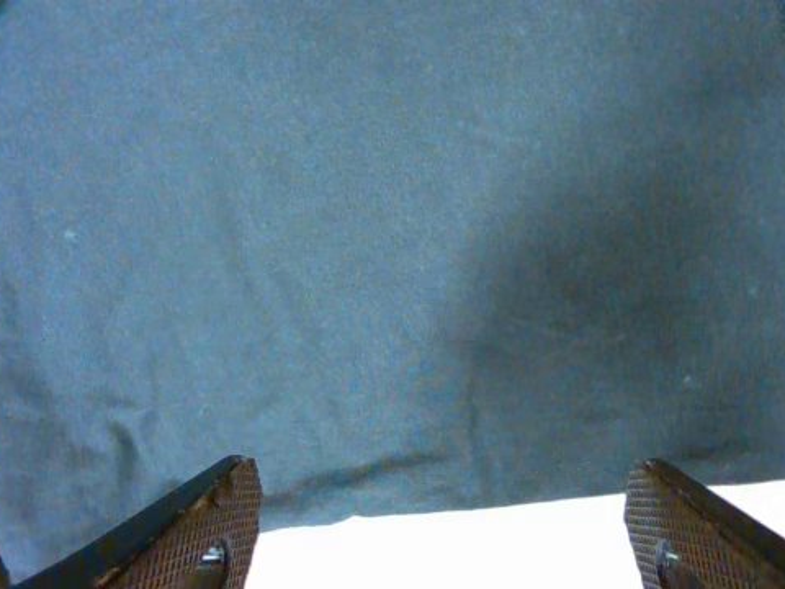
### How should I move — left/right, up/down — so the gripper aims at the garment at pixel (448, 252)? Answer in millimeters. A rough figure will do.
Translate 2 millimetres right and 5 millimetres up.

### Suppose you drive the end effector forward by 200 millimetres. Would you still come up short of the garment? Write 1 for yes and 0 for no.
0

